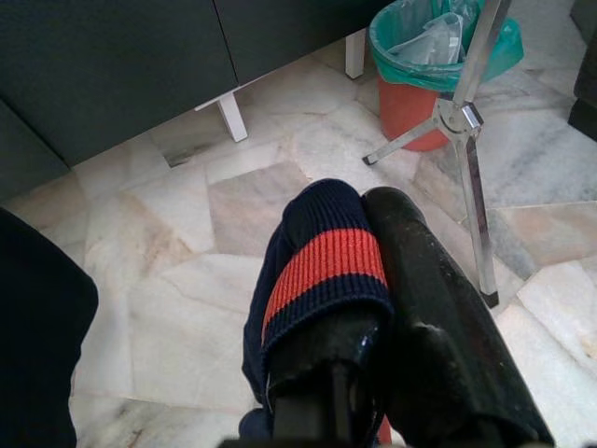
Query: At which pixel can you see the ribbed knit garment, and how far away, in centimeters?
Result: [322, 271], 6.0 cm
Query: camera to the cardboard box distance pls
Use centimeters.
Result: This image doesn't seem to have a cardboard box in it.
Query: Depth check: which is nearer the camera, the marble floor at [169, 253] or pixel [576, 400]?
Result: pixel [576, 400]
